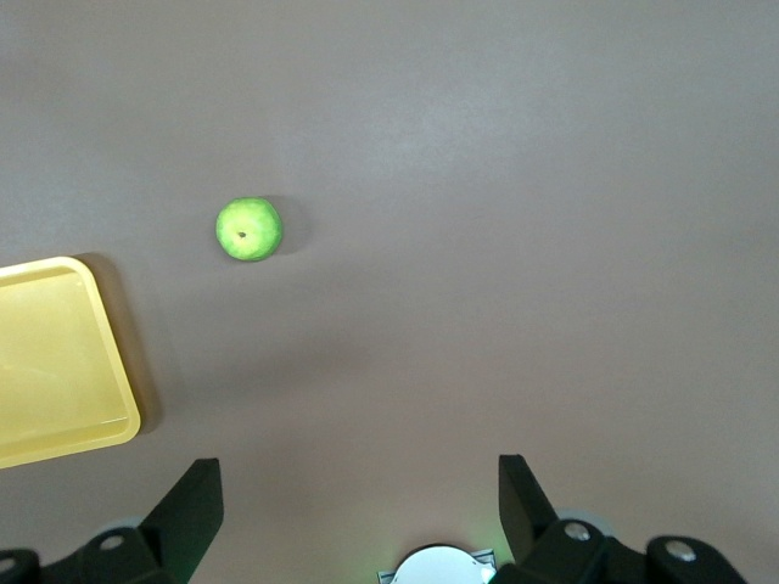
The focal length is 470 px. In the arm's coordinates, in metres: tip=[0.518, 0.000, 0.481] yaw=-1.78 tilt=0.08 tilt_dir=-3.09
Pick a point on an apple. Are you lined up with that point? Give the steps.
Apple: pixel (250, 229)
Where the gripper would land: (373, 268)
Offset right in the picture ≈ -0.143 m
Offset up in the picture ≈ 0.059 m
Picture right, in the arm's axes = (cos(yaw), sin(yaw)) = (cos(-1.78), sin(-1.78)) = (-0.208, -0.978)
Picture up, in the arm's axes = (-sin(yaw), cos(yaw)) = (0.978, -0.208)
Move = offset right * picture right + offset up * picture up = -0.143 * (-0.208, -0.978) + 0.059 * (0.978, -0.208) = (0.087, 0.128) m
New position = tip + move = (0.518, 0.000) + (0.087, 0.128) = (0.605, 0.128) m
Length of the move = sqrt(0.087^2 + 0.128^2) = 0.155 m
Lined up (within 0.02 m)? 0.155 >= 0.02, so no
